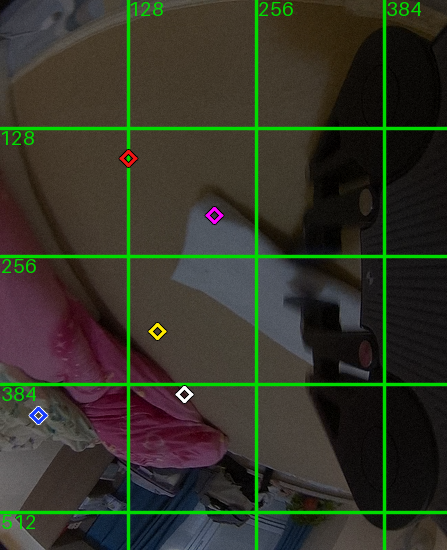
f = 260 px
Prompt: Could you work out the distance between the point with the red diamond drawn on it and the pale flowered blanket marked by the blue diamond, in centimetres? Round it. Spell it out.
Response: Seventy centimetres.

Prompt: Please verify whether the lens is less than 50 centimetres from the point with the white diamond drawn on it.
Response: Nope.

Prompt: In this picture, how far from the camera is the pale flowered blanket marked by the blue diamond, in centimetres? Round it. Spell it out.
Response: Forty-seven centimetres.

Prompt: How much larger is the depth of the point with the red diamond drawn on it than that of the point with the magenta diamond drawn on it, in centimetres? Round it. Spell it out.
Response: Two centimetres.

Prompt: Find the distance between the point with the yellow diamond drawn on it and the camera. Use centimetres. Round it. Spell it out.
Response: Thirty-eight centimetres.

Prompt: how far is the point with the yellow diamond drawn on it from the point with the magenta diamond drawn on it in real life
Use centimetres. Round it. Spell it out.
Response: Twenty-nine centimetres.

